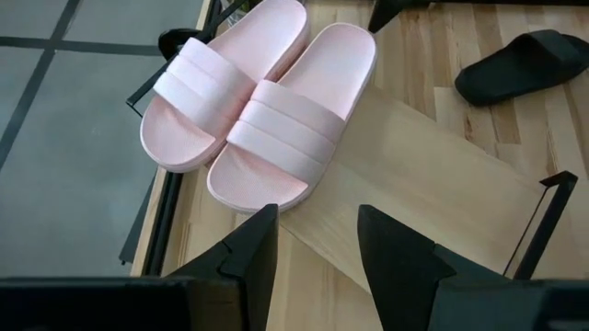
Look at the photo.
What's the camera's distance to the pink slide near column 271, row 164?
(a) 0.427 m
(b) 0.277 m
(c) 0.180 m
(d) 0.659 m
(b)
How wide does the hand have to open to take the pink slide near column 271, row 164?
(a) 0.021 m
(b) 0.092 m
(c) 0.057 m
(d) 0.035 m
(b)
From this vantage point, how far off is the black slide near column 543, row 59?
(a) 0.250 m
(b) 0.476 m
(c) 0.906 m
(b)
